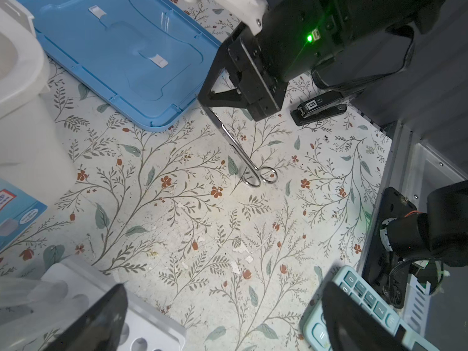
### Suppose the picture is mirrored left-to-right. Is the blue lid seen at x=117, y=48 then to the right or left of the scissors seen at x=257, y=172?
Right.

### From which side should air be blown at the blue lid seen at x=117, y=48 to move it toward the photo's middle, left or right?
Left.

### For a loop over y counting down from height-1 in top-left-origin pixel coordinates, which is reached first, the scissors seen at x=257, y=172 or the blue lid seen at x=117, y=48?
The scissors.

